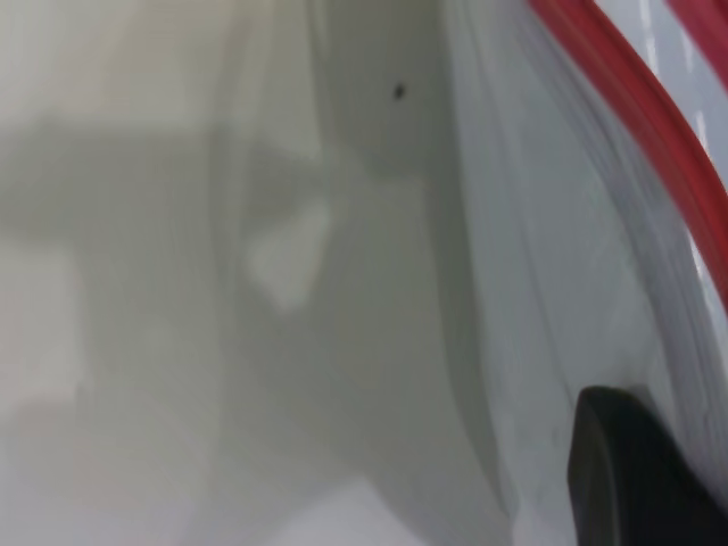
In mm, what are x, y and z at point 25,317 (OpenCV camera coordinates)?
(-98, 10, 200)

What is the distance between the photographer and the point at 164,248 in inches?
8.42

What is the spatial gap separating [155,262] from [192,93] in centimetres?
5.3

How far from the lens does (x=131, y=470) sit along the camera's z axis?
213 millimetres

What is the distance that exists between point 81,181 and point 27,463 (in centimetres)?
8.3

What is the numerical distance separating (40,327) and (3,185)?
41mm

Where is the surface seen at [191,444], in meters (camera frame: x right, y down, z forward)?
(-0.056, 0.051, 0.220)

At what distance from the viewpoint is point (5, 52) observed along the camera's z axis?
0.193m

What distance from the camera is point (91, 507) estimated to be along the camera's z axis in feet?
0.689

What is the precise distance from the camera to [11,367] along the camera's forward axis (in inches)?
7.83

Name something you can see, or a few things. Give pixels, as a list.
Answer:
- zipper [637, 102]

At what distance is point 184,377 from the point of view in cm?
21.8

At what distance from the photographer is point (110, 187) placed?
20.7 centimetres

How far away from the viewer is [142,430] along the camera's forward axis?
0.214 metres

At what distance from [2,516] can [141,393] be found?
0.051 metres
